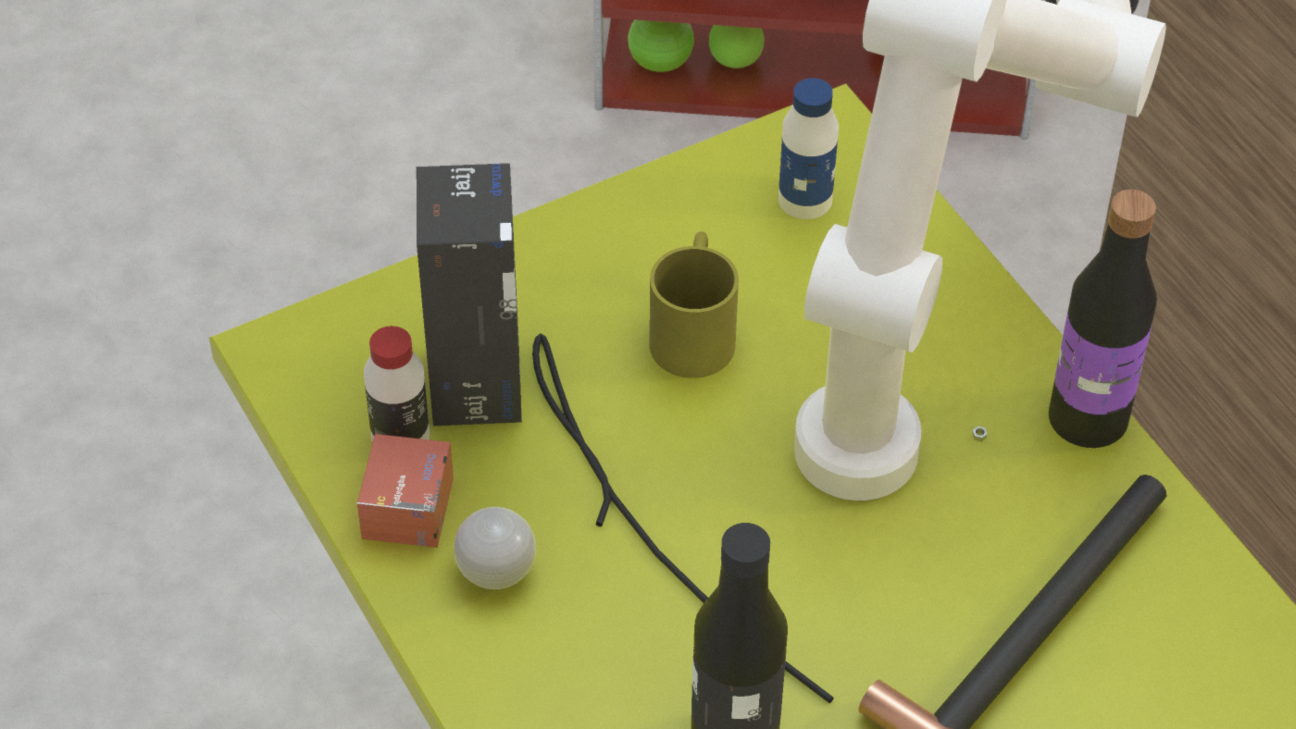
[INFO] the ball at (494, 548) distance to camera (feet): 6.0
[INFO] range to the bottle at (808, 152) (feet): 6.7
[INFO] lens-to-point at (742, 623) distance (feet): 5.4
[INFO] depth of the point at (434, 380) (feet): 6.3
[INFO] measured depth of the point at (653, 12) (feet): 10.5
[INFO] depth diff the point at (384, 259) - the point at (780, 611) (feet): 4.9
